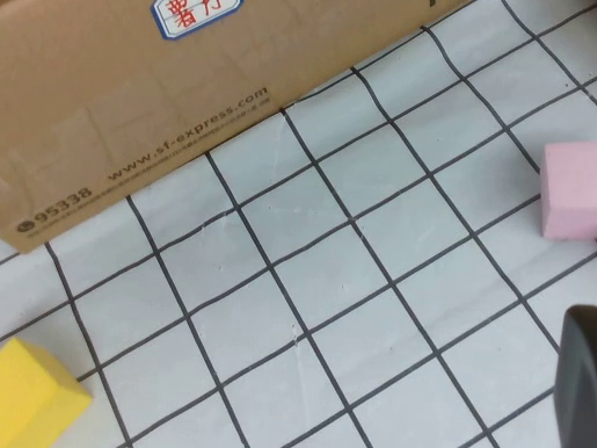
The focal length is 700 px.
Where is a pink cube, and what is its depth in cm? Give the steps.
Pixel: (587, 190)
Endpoints: (587, 142), (587, 239)
Span in the image = 239 − 142 = 97 px
Physical span ≈ 4.8 cm
Distance from the camera = focal length × physical span ÷ span in the image = 700 × 4.8 ÷ 97 = 34.6 cm
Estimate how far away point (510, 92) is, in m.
0.40
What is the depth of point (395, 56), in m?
0.42
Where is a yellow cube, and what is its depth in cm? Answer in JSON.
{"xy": [24, 391], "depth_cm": 31.5}
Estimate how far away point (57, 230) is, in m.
0.38
